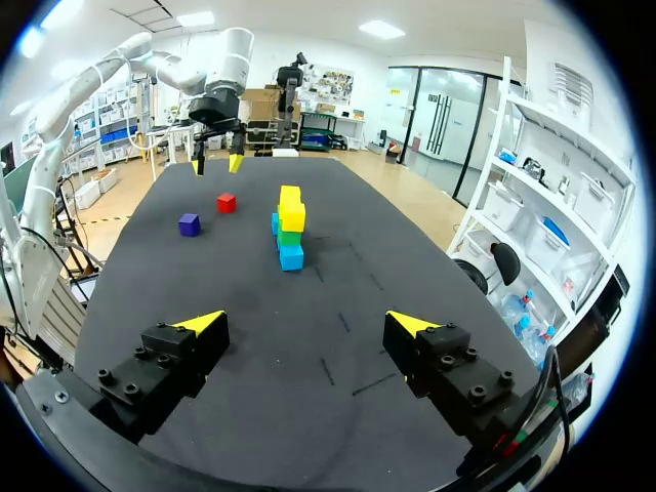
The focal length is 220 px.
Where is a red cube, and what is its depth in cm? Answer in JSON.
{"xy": [227, 202], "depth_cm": 41.4}
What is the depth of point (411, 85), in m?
3.289
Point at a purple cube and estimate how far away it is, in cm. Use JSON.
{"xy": [190, 222], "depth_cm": 33.7}
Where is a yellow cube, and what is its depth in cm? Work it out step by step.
Location: (292, 212)
Opposite edges: (292, 202), (292, 231)
Span in the image = 231 - 202 = 29 px
True span ≈ 4.0 cm
Distance = focal length · true span / span in the image = 220 · 4.0 / 29 = 30.3 cm
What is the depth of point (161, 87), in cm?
264.2
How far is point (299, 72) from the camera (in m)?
2.041
